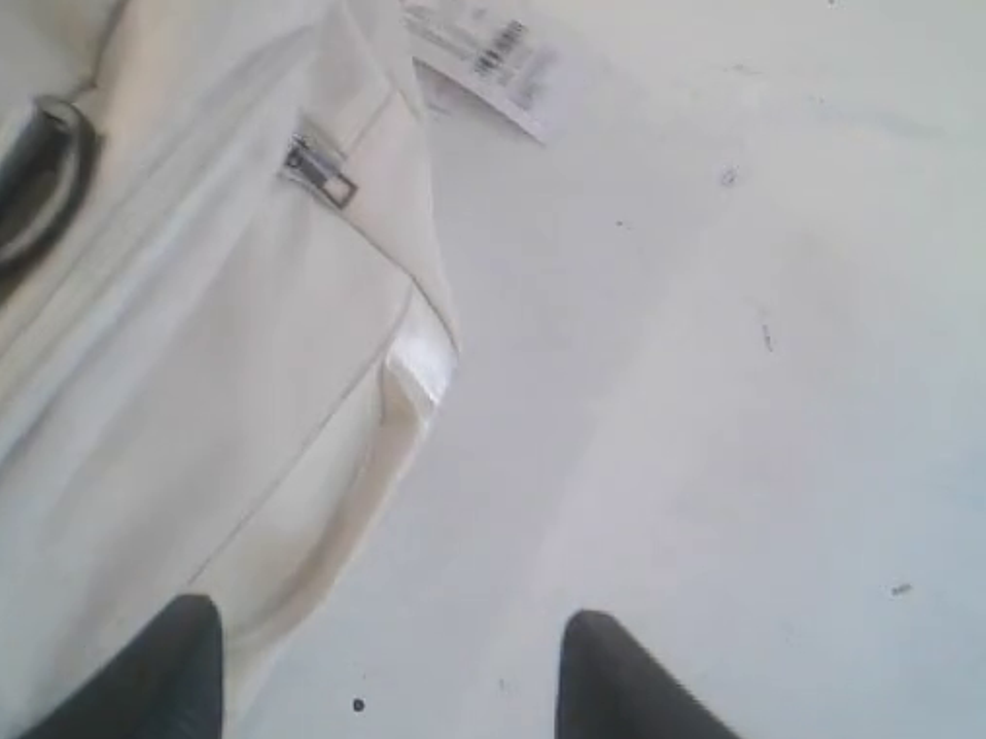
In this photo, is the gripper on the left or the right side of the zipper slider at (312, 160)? right
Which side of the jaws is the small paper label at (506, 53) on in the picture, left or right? right
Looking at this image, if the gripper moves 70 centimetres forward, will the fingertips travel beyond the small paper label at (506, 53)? yes
